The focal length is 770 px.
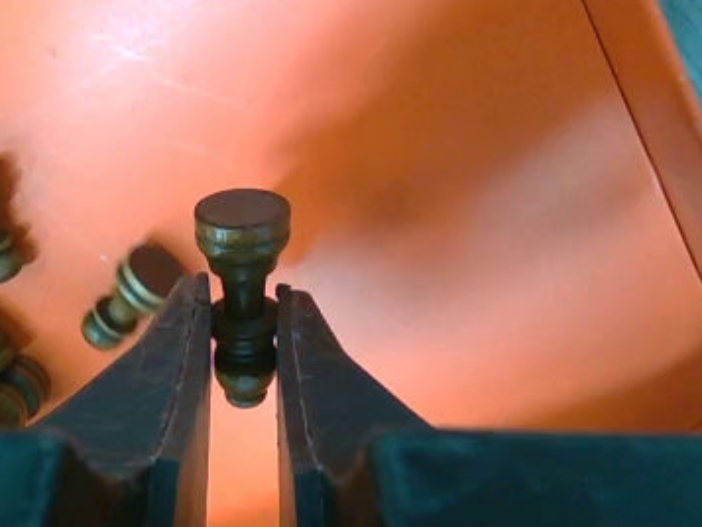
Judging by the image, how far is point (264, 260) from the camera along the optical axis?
0.430 ft

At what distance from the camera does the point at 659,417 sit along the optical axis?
18.8 centimetres

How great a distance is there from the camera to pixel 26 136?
0.165 meters

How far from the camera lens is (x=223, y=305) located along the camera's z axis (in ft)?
0.462

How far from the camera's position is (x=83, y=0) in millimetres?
152

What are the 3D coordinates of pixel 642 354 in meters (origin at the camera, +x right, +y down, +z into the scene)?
(0.064, 0.020, 0.181)

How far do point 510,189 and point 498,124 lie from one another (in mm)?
14

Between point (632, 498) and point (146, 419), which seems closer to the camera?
point (632, 498)

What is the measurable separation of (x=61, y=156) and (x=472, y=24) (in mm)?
93

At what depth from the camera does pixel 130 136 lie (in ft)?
0.538

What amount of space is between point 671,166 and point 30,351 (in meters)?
0.151

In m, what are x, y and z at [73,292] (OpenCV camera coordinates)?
(-0.067, 0.007, 0.181)

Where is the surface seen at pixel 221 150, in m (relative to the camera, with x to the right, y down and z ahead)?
(-0.028, -0.025, 0.165)

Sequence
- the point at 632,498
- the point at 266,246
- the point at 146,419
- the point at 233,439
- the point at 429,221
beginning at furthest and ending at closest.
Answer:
the point at 233,439, the point at 429,221, the point at 266,246, the point at 146,419, the point at 632,498

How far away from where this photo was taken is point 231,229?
12.6cm

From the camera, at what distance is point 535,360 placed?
0.183 meters

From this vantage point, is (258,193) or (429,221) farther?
(429,221)

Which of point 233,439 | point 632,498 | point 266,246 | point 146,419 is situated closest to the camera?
point 632,498

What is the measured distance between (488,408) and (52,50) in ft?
0.422

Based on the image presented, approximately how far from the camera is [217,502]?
0.206 meters

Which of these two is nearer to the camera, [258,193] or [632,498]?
[632,498]

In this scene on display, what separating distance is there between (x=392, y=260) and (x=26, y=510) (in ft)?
0.465
